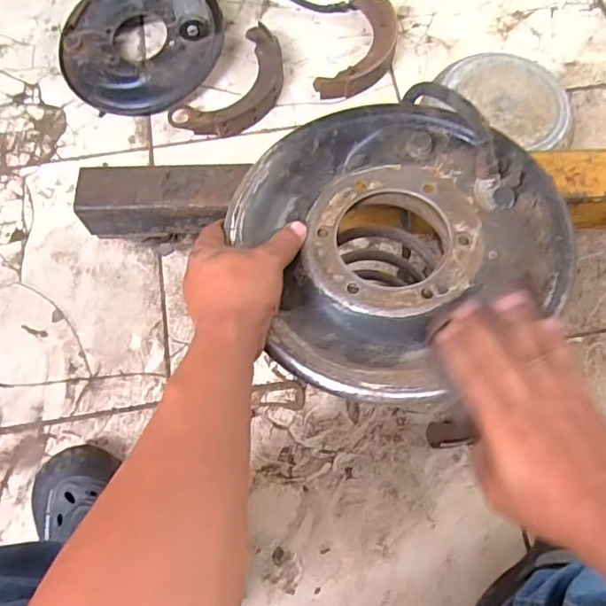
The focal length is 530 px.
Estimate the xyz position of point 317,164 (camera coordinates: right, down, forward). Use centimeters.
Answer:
(1.3, -12.6, 47.9)

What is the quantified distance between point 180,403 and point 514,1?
0.946m

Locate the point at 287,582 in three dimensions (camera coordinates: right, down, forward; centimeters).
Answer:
(-1.8, 32.4, 61.4)

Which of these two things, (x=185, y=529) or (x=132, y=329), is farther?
(x=132, y=329)

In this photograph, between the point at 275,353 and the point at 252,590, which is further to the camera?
the point at 252,590

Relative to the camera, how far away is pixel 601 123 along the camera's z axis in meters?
0.832

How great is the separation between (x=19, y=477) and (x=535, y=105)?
811mm

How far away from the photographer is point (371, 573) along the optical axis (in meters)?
0.617

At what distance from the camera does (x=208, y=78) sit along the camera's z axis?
2.800ft

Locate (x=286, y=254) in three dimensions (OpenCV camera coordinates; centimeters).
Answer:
(-1.3, -3.7, 40.7)

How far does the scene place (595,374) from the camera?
701 millimetres

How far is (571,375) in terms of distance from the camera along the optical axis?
1.143 ft

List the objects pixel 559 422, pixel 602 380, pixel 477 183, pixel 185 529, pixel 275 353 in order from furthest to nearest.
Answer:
pixel 602 380, pixel 477 183, pixel 275 353, pixel 559 422, pixel 185 529

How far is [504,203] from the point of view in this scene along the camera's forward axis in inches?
16.79

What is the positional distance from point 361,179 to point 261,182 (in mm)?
87

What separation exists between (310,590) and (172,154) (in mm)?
636

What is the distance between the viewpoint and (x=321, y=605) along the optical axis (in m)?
0.605

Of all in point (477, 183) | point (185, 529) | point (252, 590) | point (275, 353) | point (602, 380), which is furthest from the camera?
point (602, 380)

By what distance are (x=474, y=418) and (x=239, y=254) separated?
19.8 cm

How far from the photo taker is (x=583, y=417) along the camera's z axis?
1.089ft

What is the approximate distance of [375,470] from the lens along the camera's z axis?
2.162 feet

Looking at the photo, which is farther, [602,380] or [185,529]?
[602,380]

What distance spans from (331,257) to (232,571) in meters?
0.246
